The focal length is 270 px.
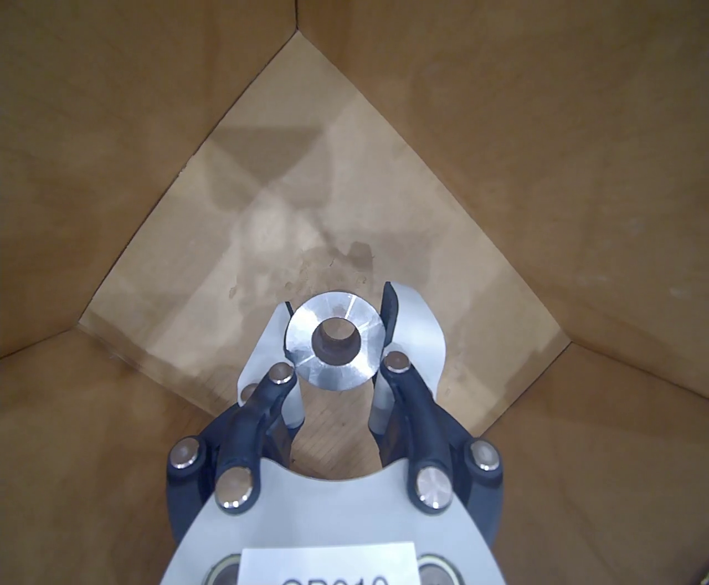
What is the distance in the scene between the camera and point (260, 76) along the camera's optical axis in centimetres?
14.4

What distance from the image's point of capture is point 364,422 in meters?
0.202

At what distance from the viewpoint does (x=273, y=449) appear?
0.247ft

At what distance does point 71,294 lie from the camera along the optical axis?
131mm

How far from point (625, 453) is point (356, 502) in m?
0.188

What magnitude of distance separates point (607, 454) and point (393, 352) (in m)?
0.171

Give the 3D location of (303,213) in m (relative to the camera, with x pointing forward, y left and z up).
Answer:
(0.165, 0.029, 0.047)

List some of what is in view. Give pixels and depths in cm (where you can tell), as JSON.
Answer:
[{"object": "ring", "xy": [370, 343]}, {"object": "floor", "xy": [309, 211], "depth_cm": 16.6}]

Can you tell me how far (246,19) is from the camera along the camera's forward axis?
98mm

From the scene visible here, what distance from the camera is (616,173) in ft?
0.252

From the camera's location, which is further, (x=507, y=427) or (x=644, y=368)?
(x=507, y=427)

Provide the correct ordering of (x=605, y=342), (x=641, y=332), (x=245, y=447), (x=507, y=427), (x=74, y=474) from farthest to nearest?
(x=507, y=427) > (x=605, y=342) > (x=641, y=332) > (x=74, y=474) > (x=245, y=447)

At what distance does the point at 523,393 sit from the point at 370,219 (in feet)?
0.619

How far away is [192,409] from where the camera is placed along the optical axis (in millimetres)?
176

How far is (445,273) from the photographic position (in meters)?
0.186

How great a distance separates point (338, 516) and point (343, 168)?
0.534ft

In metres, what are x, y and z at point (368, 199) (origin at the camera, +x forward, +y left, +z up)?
(0.169, -0.012, 0.057)

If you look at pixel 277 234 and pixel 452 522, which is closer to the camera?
pixel 452 522
